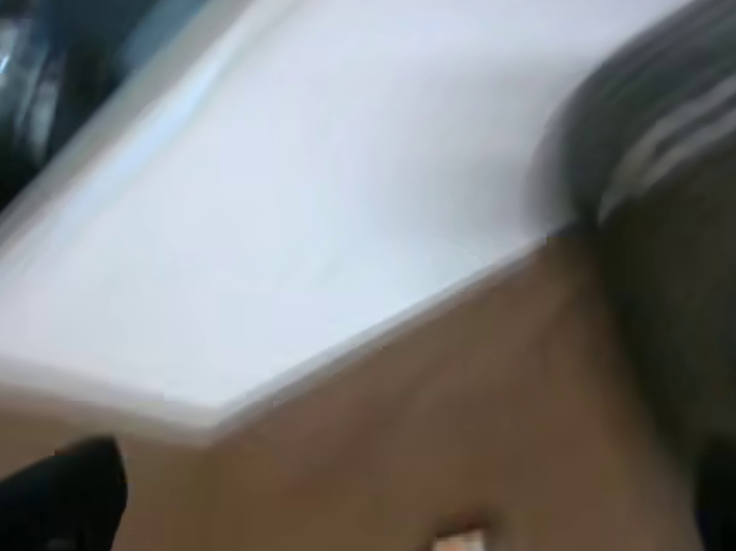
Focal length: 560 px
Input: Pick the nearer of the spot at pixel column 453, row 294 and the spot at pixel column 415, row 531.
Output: The spot at pixel column 415, row 531
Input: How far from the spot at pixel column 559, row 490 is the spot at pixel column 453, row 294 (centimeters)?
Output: 23.8cm
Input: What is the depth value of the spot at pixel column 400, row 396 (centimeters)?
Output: 62.7cm
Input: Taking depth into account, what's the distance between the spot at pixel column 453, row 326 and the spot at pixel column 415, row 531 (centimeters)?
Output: 21.4cm
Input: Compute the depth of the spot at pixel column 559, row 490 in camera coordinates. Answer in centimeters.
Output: 47.5cm
